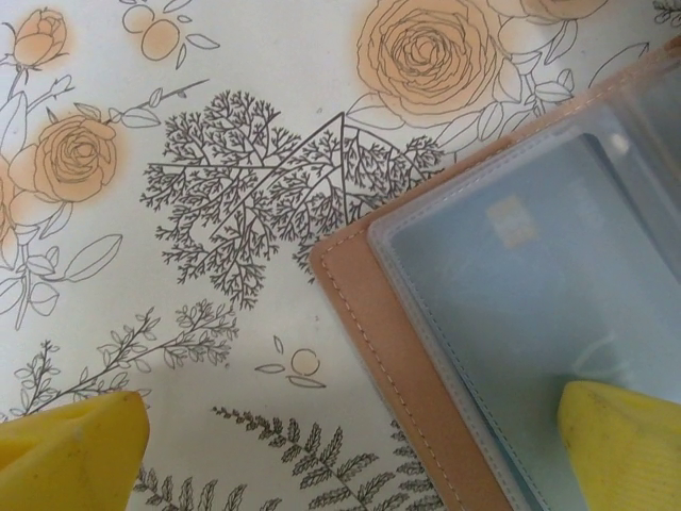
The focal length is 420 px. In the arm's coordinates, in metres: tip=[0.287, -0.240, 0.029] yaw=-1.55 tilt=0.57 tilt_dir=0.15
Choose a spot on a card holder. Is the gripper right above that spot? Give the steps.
Card holder: pixel (382, 342)
Spot straight below the gripper: (356, 394)
Offset right in the picture ≈ 0.007 m
Offset up in the picture ≈ 0.014 m
Picture right, in the arm's axes = (cos(yaw), sin(yaw)) = (cos(-1.55), sin(-1.55)) = (0.021, -1.000)
Picture up, in the arm's axes = (-sin(yaw), cos(yaw)) = (1.000, 0.021)
Move = offset right × picture right + offset up × picture up = 0.007 × (0.021, -1.000) + 0.014 × (1.000, 0.021) = (0.014, -0.007) m
New position = tip + move = (0.287, -0.240) + (0.014, -0.007) = (0.301, -0.247) m
Distance to move = √(0.014² + (-0.007)²) = 0.016 m
Lined up (within 0.02 m)? 0.016 < 0.02, so yes
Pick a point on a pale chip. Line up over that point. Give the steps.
Pale chip: pixel (511, 218)
Spot straight below the gripper: (356, 394)
Offset right in the picture ≈ 0.040 m
Offset up in the picture ≈ 0.044 m
Picture right, in the arm's axes = (cos(yaw), sin(yaw)) = (cos(-1.55), sin(-1.55)) = (0.021, -1.000)
Picture up, in the arm's axes = (-sin(yaw), cos(yaw)) = (1.000, 0.021)
Move = offset right × picture right + offset up × picture up = 0.040 × (0.021, -1.000) + 0.044 × (1.000, 0.021) = (0.045, -0.039) m
New position = tip + move = (0.287, -0.240) + (0.045, -0.039) = (0.332, -0.279) m
Distance to move = √(0.045² + (-0.039)²) = 0.060 m
Lined up before the move (within 0.02 m)? 0.060 ≥ 0.02, so no
